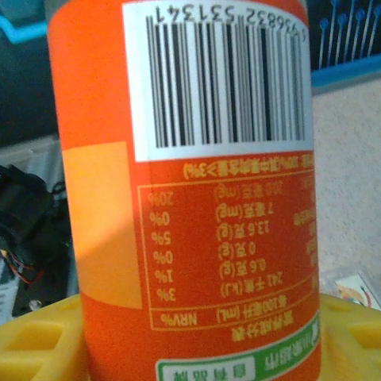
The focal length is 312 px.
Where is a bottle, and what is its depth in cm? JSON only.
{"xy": [186, 158], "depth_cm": 4.7}
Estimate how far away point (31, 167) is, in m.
0.622
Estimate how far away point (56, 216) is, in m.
0.501
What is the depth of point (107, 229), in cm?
5.0
